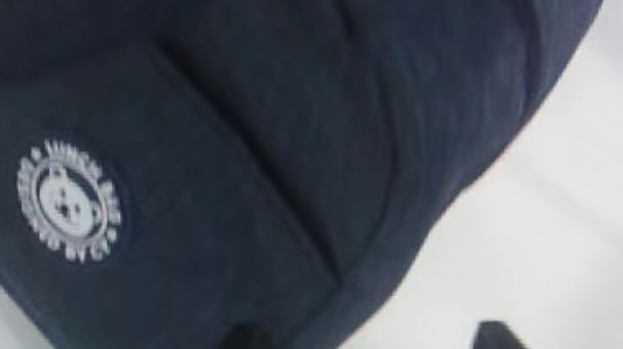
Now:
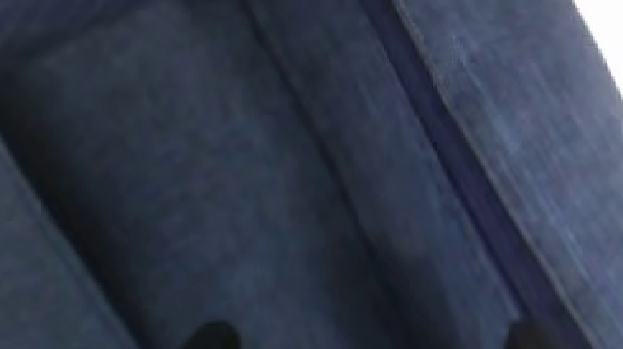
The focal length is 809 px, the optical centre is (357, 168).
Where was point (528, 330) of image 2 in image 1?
on the gripper
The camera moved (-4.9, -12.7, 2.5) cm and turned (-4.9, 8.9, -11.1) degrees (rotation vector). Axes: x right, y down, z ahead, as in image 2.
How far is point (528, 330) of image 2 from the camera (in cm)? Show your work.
Match in image 1: it moves with the camera, so can't triangulate
Depth ≈ 11.1 cm
